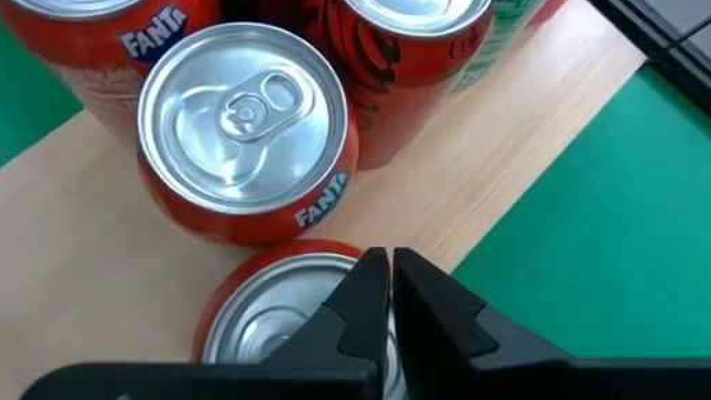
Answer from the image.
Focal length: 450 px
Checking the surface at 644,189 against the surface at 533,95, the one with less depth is the surface at 533,95.
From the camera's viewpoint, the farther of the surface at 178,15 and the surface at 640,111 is the surface at 640,111.
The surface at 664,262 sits 310 millimeters from the camera.
